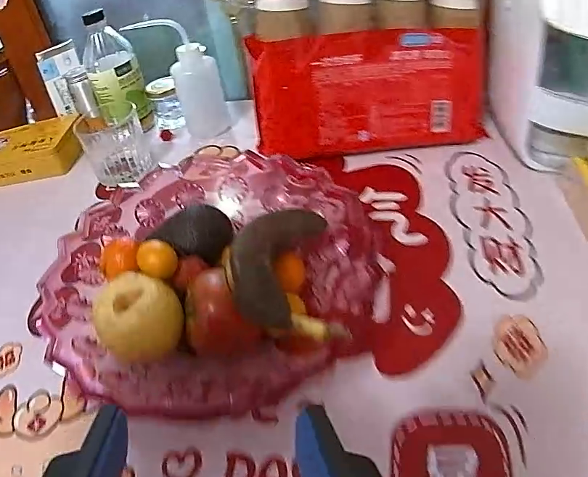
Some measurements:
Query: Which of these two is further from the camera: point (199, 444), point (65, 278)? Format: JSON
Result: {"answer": "point (65, 278)"}
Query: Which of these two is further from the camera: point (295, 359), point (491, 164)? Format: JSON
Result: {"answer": "point (491, 164)"}
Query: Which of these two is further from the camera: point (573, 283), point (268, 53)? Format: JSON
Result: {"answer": "point (268, 53)"}
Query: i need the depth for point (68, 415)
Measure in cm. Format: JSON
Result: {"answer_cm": 30.8}
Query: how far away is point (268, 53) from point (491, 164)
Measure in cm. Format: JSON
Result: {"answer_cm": 29.4}
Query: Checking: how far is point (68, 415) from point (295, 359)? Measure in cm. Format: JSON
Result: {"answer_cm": 19.5}
